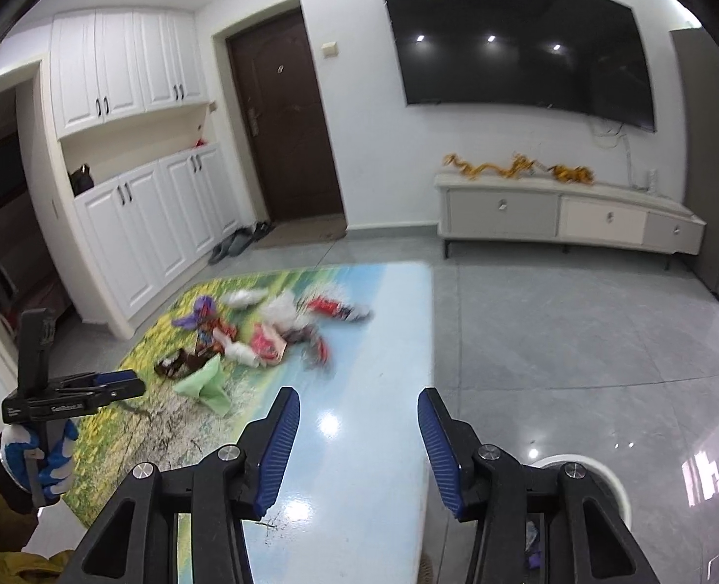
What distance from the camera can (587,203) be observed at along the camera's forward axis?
3.857ft

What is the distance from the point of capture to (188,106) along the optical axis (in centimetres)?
183.2

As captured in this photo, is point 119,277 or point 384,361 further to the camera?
point 119,277

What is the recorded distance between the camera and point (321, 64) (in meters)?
1.405

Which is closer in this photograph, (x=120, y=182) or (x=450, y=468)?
(x=450, y=468)

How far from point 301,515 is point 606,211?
176.4 centimetres

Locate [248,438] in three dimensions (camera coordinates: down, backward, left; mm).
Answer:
(47, -85, 36)

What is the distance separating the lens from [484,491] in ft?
0.217

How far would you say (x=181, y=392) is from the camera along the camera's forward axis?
315mm

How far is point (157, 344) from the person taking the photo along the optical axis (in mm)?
491

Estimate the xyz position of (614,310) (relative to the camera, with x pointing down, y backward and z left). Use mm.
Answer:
(49, -981, -1128)

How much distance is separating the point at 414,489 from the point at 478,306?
1.052 m

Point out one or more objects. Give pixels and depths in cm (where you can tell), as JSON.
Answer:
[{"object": "white round bin", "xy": [614, 487]}, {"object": "dark door", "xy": [285, 124], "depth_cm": 222.4}, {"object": "low TV cabinet", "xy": [560, 213], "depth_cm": 125.7}]

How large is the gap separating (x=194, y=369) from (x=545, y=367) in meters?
0.971

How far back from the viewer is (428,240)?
180.2cm

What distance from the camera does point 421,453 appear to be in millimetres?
246

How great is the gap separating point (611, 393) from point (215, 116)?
10.018ft

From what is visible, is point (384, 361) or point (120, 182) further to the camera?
point (120, 182)
